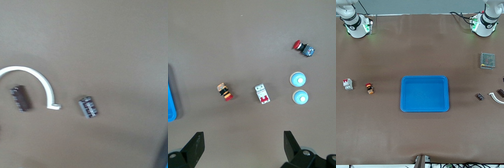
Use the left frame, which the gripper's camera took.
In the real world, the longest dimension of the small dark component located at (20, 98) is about 6.3 centimeters.
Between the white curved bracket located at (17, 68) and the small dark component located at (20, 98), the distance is 6.8 centimeters.
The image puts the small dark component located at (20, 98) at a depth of 46.0 centimeters.
